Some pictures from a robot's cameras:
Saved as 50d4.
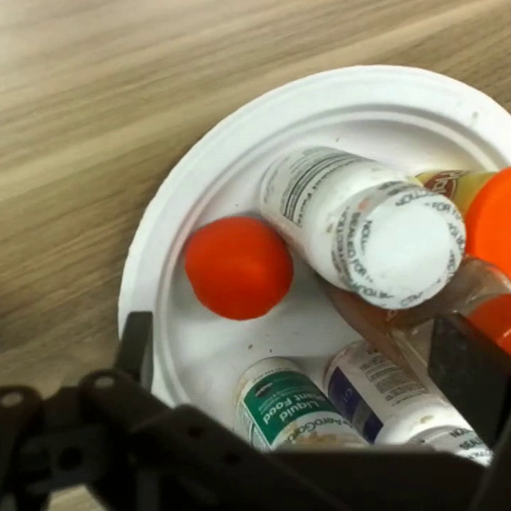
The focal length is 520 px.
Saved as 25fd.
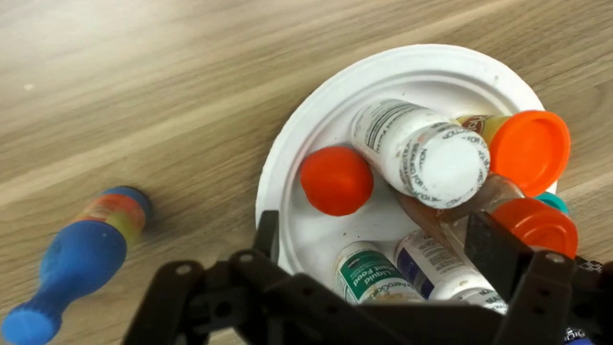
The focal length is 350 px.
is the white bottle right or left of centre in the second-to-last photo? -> Right
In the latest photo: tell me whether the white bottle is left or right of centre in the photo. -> Right
